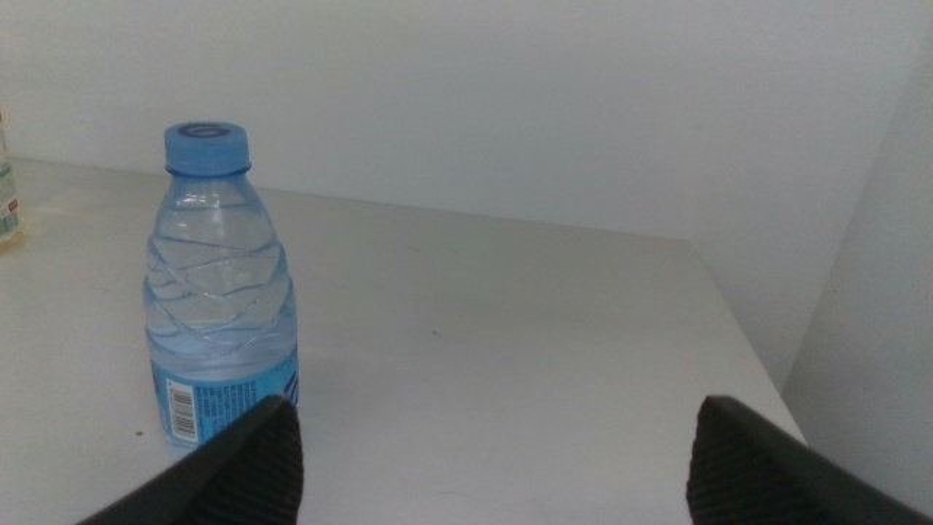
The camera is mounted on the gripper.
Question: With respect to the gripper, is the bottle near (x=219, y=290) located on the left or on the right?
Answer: left

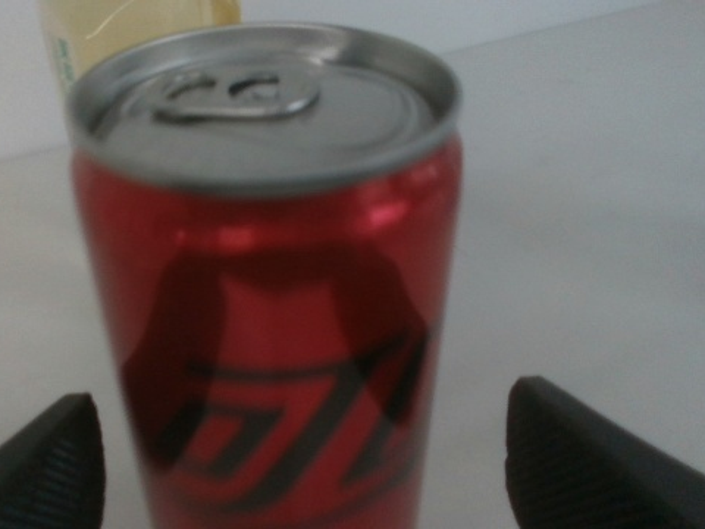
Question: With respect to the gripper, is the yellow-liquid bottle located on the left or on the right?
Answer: left

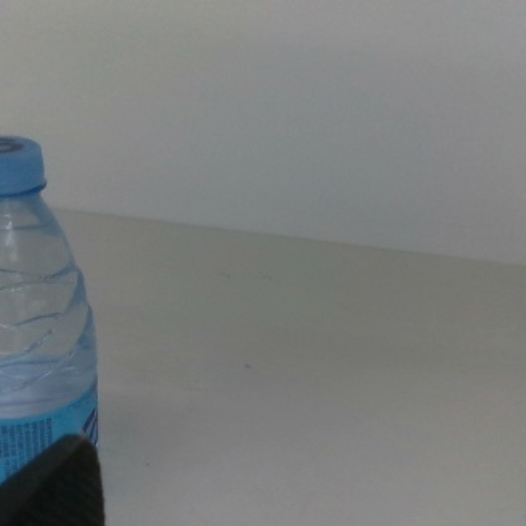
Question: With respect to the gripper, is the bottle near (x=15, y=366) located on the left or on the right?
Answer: left

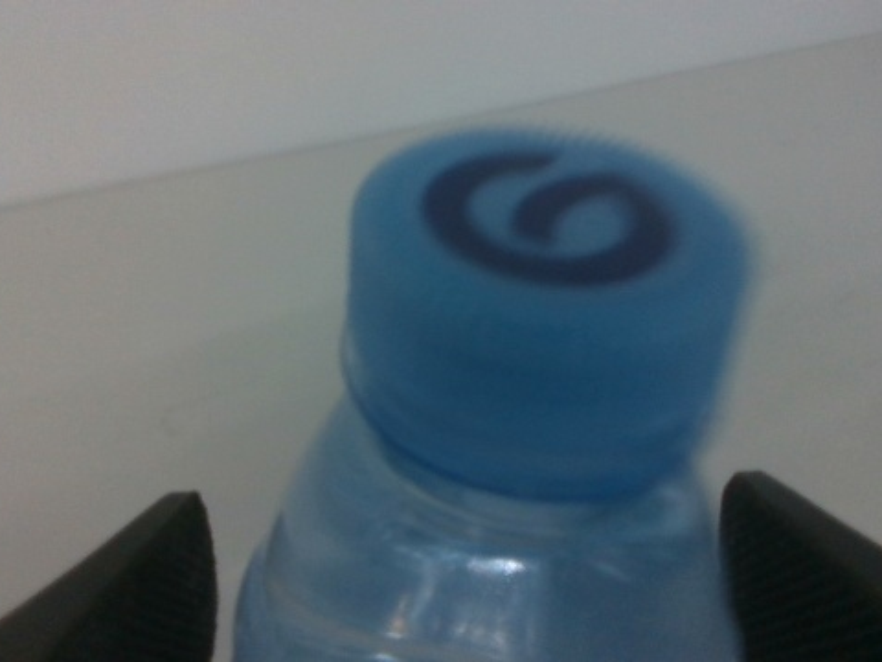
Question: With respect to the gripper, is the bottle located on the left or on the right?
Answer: right

